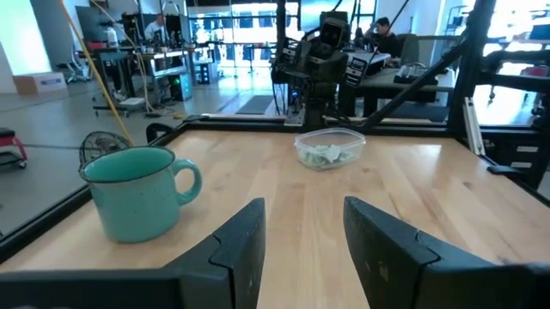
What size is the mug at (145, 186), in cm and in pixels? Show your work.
Real size ≈ 13.4 cm
Opposite edges: (129, 148), (165, 232)
Size in pixels = sqrt((165 - 129)^2 + (232 - 148)^2) = 91 px
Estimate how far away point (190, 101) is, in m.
4.32
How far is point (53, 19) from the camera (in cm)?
467.4
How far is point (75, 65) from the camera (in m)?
5.01
